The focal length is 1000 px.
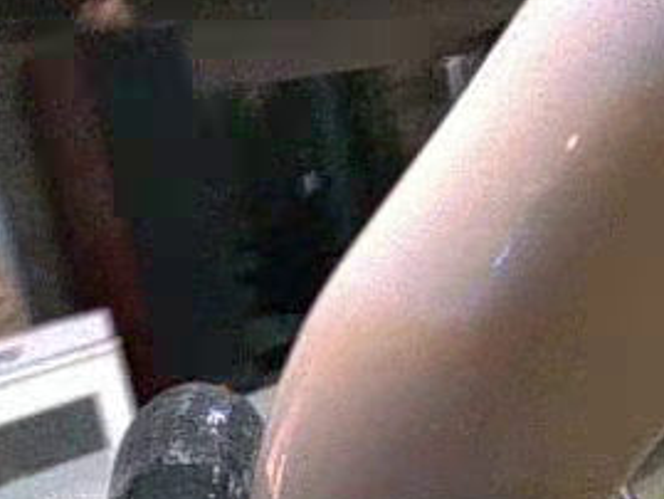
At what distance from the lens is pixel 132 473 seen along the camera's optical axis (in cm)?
7.8

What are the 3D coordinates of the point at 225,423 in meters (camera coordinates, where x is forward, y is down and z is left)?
(0.087, 0.015, 0.009)

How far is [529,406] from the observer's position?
0.188ft

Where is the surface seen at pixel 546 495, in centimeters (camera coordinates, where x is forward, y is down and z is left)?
(5.9, 1.4, -1.3)

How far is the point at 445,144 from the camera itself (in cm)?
6.4

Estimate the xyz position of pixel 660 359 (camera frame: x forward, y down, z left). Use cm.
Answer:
(5.9, 0.6, -1.9)

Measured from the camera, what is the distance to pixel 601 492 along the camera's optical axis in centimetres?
6.0

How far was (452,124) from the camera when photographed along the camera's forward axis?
65 mm

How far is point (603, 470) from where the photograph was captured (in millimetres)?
60

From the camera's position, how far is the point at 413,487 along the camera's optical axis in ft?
0.191

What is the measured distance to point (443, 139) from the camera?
6.5cm

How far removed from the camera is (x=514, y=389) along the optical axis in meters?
0.057
